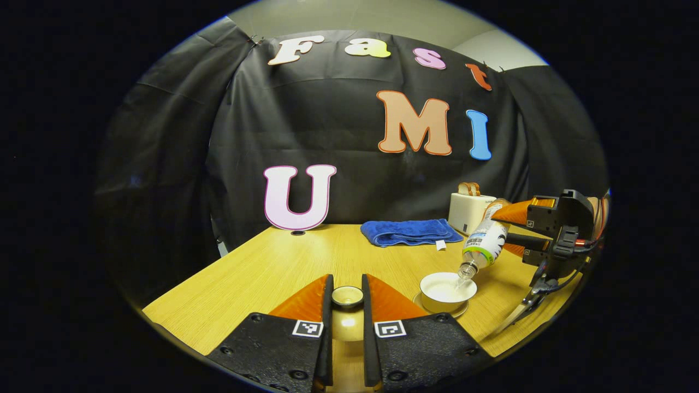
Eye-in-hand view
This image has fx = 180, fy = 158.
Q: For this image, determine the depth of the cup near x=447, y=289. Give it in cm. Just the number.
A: 18.6
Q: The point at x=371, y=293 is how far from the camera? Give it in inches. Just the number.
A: 4.6
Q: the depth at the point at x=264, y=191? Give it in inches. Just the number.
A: 28.4
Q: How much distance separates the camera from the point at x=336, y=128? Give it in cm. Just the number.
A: 69.0
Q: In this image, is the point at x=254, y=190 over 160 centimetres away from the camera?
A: no
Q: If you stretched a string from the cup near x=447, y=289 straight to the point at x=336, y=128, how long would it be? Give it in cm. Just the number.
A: 72.6
